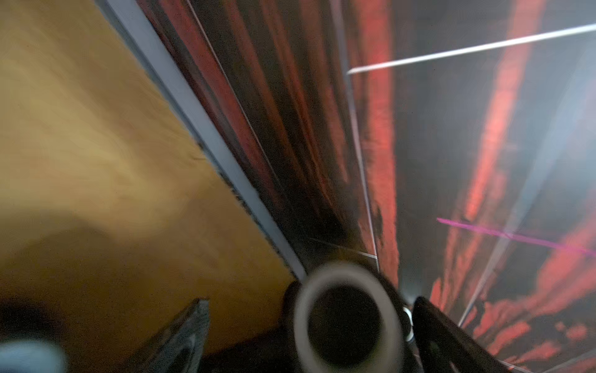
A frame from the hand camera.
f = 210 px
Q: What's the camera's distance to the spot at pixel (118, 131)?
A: Somewhere near 0.157 meters.
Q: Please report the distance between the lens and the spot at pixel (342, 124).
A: It's roughly 0.168 meters from the lens.
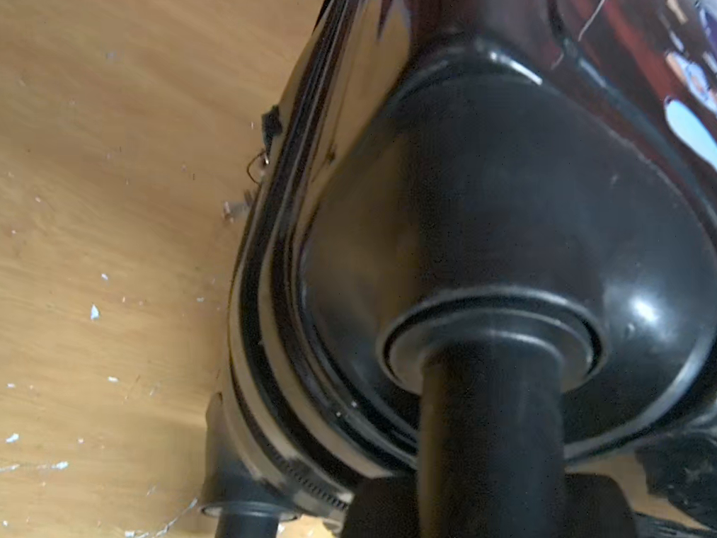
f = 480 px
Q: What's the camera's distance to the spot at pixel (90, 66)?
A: Somewhere near 0.363 meters.
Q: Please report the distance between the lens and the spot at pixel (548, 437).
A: It's roughly 0.056 meters from the lens.
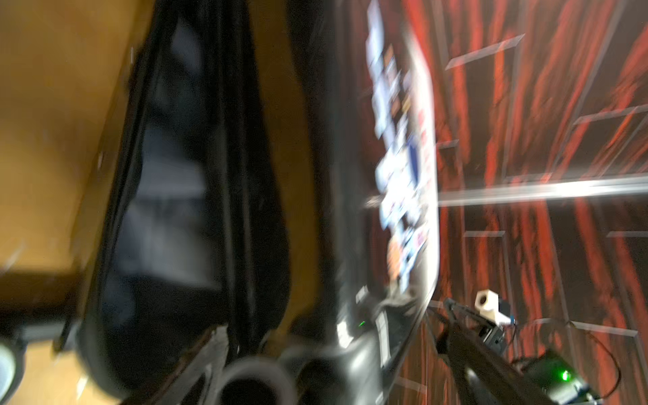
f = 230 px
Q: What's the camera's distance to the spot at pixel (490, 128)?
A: Somewhere near 0.551 meters.
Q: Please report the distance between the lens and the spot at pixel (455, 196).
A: It's roughly 0.826 meters from the lens.
